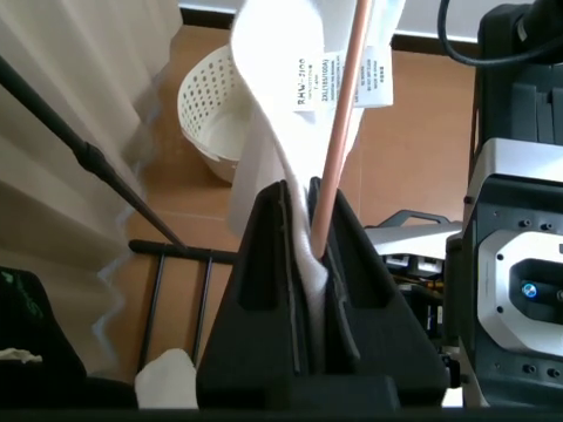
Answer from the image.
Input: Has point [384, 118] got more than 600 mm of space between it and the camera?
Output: yes
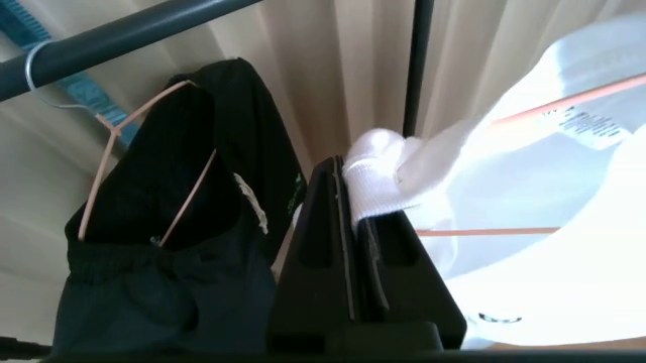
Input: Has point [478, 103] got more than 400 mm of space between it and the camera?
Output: yes
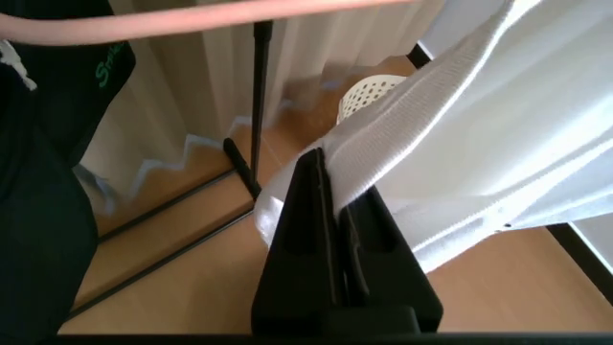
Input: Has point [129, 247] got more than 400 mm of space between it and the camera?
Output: yes
